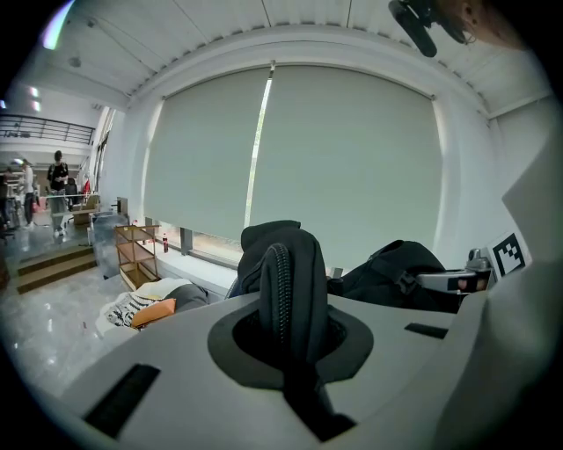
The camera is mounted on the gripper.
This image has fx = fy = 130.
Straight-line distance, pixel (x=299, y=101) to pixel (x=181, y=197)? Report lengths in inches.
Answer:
56.7 inches
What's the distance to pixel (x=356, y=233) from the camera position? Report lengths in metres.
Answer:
0.946 metres
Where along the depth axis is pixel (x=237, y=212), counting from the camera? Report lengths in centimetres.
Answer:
108.3 centimetres
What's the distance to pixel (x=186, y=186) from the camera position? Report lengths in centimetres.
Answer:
114.8 centimetres
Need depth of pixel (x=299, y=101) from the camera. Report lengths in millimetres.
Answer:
876 millimetres
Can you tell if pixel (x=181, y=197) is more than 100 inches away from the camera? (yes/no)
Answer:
no
